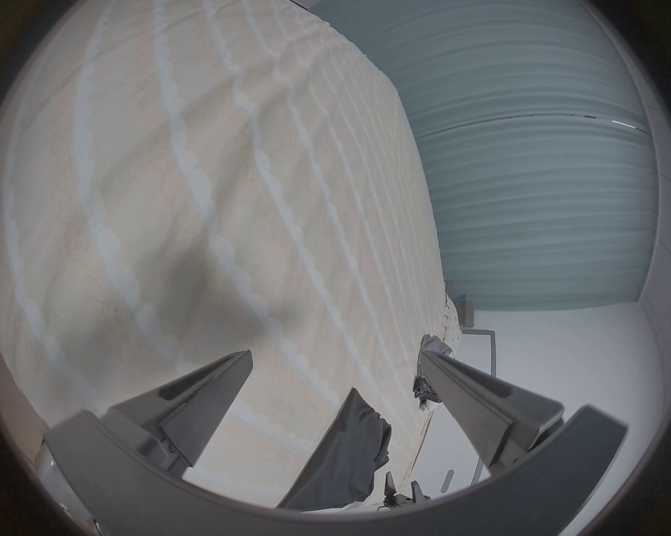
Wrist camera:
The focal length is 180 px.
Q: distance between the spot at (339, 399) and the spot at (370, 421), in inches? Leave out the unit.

4.7

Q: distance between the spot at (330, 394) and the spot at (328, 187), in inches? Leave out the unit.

11.5

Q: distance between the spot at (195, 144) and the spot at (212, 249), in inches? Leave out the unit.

3.5

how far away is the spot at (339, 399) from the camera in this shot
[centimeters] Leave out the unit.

24.0

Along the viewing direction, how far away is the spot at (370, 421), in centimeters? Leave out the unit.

28.1

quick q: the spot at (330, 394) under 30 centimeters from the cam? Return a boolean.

true

